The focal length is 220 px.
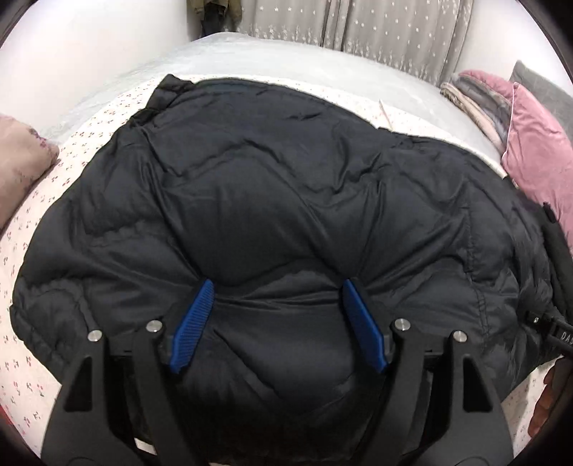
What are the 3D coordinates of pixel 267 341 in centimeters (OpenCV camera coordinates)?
(-0.6, 5.4, 9.6)

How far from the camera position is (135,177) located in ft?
0.416

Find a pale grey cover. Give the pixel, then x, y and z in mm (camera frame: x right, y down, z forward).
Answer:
(250, 53), at (-110, -639, 619)

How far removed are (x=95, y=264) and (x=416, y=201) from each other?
0.687 feet

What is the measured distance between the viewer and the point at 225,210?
0.377 ft

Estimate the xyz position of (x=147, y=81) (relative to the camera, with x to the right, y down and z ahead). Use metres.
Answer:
(-0.339, -0.373, 0.390)

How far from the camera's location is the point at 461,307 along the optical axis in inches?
3.79

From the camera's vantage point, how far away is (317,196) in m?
0.122

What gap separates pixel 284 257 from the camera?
117 mm

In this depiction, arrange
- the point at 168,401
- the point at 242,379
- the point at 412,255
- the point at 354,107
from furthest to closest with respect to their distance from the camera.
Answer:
the point at 354,107 → the point at 412,255 → the point at 242,379 → the point at 168,401

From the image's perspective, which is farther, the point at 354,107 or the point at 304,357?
the point at 354,107

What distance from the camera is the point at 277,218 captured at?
0.114 meters

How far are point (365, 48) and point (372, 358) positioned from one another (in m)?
2.365

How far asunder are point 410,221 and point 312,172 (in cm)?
6.9

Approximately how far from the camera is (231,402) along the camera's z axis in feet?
0.247

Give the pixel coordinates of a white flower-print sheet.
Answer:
(8, 263)

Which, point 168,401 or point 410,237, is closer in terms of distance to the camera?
point 168,401

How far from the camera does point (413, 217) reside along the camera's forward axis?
0.120m

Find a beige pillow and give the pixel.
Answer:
[21, 157]

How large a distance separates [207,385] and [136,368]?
0.143 ft

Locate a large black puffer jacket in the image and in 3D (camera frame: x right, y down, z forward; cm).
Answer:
(271, 200), at (-0.4, -1.4, 11.5)
